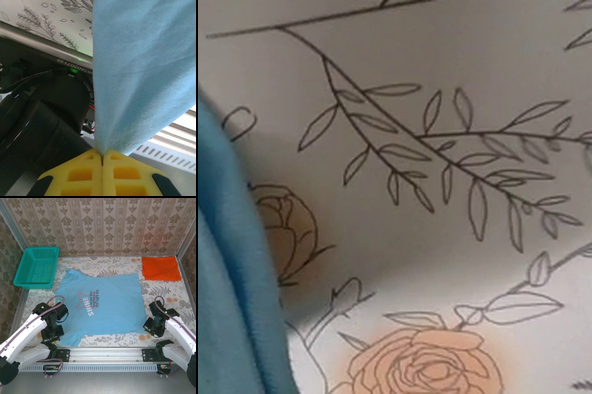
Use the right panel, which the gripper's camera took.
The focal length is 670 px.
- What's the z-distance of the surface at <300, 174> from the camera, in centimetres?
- The camera is 10.1 cm from the surface at <300, 174>.
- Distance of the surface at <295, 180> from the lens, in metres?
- The camera is 0.102 m from the surface at <295, 180>.
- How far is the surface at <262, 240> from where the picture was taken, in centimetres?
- 10.4 cm from the camera.
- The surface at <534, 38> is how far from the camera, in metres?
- Depth: 0.093 m.
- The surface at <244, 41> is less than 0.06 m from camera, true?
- no
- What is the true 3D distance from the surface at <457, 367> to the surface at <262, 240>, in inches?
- ~1.6 in
